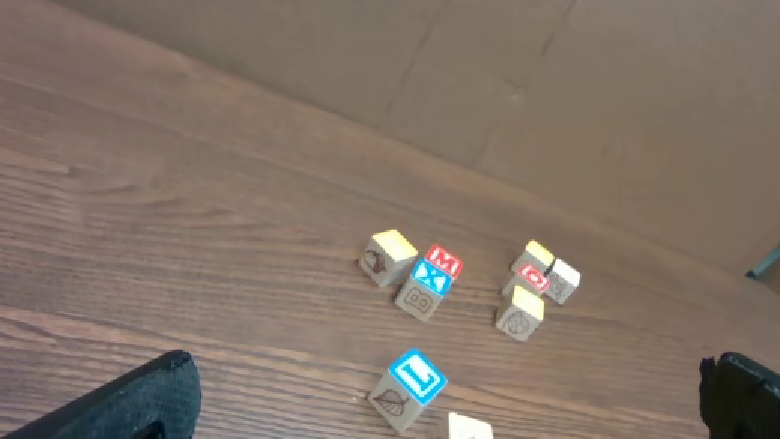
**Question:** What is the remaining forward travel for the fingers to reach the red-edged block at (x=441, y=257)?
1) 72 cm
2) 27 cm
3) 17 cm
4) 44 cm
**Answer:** 2

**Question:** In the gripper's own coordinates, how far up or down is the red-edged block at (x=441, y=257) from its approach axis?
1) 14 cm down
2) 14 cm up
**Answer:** 1

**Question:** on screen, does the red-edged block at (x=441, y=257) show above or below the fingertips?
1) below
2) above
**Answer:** 2

